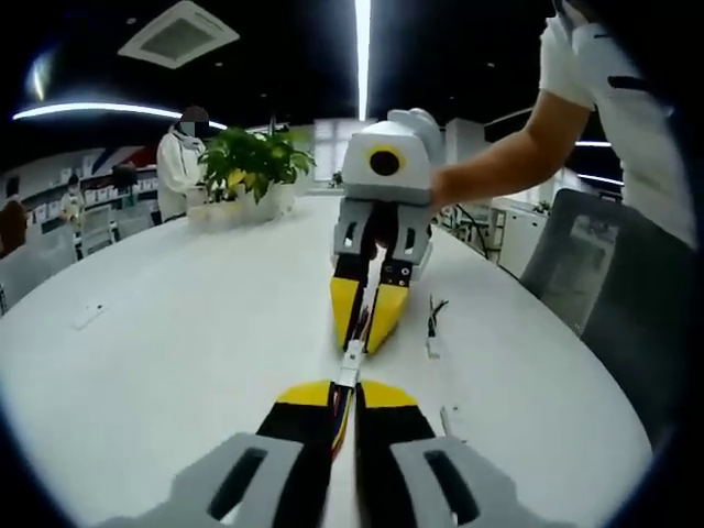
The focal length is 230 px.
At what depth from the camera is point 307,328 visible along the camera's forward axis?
7.51 inches

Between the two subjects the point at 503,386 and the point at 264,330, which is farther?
the point at 264,330

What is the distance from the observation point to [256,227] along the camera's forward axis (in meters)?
0.613

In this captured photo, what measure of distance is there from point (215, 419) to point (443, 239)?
20.85 inches

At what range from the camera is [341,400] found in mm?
111

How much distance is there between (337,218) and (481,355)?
630mm

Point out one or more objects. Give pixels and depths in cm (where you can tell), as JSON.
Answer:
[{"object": "white table", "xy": [177, 330], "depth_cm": 16.9}, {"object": "grey chair", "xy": [595, 264]}, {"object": "potted plant", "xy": [250, 165], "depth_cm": 56.3}]

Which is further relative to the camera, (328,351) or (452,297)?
(452,297)

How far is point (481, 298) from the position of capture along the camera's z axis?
0.240m

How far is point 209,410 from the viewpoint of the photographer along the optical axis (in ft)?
0.335

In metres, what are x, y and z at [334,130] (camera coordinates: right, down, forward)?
(-0.341, -3.487, 4.879)

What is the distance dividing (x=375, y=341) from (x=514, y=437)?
0.114 metres

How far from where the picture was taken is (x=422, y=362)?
0.501ft

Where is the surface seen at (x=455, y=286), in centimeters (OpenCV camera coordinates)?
(13.5, 1.7, 27.1)

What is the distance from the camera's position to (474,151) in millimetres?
4111

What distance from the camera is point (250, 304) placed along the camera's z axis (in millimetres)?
224

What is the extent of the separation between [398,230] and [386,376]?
0.116 metres

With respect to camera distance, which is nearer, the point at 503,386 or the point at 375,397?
the point at 375,397
